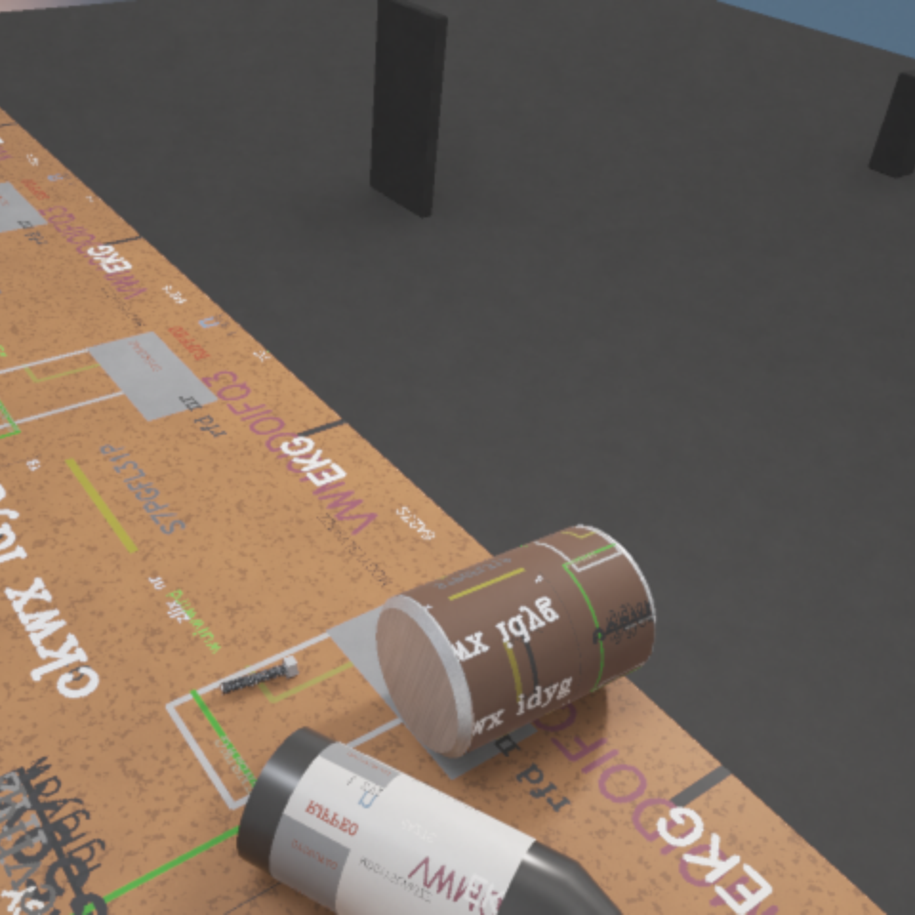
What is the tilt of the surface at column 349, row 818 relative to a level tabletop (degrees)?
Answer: 23
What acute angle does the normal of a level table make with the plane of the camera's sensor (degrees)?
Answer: 36
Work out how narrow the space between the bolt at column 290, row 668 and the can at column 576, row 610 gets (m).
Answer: 0.041
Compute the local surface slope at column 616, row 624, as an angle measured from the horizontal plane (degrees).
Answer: 56
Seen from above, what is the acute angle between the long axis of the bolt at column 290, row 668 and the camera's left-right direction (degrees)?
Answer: 29
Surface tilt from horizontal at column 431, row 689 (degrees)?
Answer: 90
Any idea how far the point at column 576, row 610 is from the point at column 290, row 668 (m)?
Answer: 0.138
